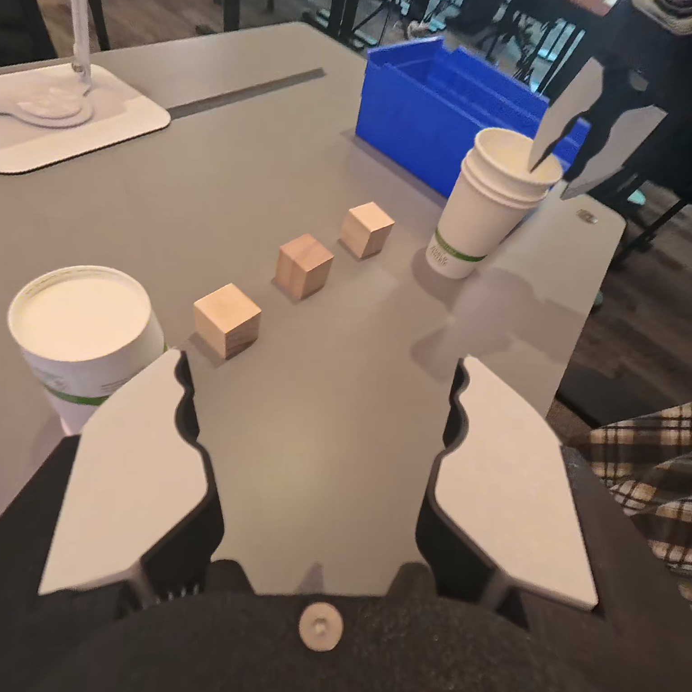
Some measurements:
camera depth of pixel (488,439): 87mm
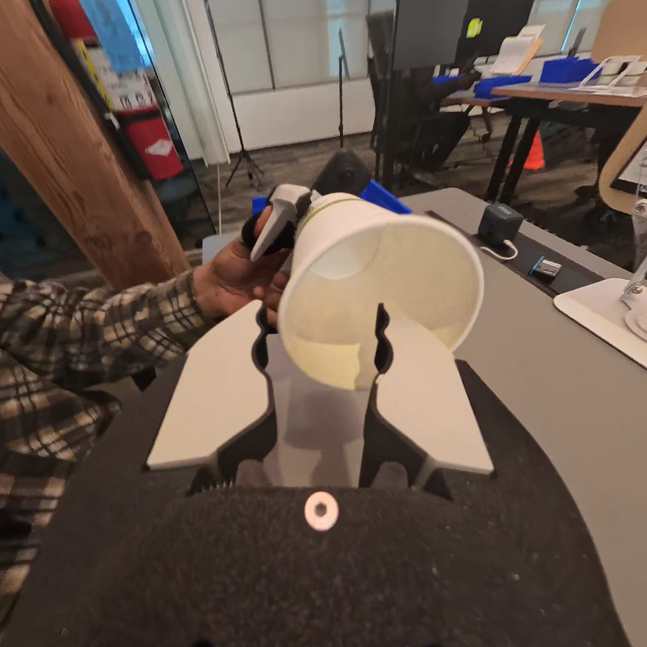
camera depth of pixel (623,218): 1959mm
